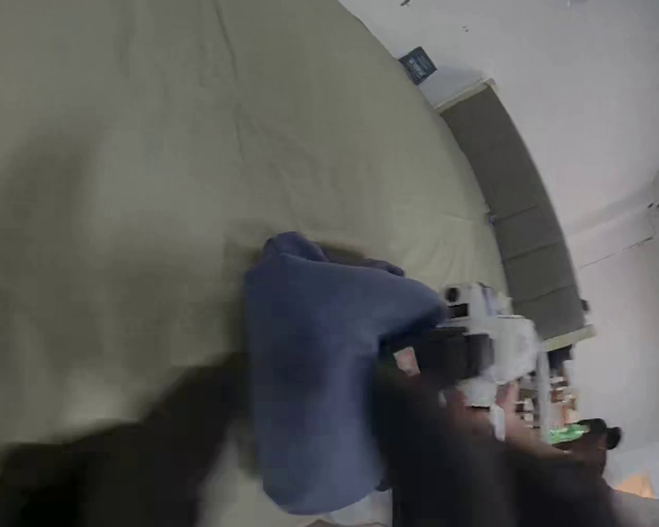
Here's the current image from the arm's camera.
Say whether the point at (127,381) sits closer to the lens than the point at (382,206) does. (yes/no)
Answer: yes
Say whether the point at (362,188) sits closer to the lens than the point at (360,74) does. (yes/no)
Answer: yes
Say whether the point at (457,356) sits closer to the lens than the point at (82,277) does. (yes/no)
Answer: no
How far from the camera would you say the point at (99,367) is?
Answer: ~0.093 m
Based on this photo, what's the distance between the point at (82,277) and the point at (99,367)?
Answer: ~0.039 m
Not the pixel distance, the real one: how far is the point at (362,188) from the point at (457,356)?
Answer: ~0.202 m
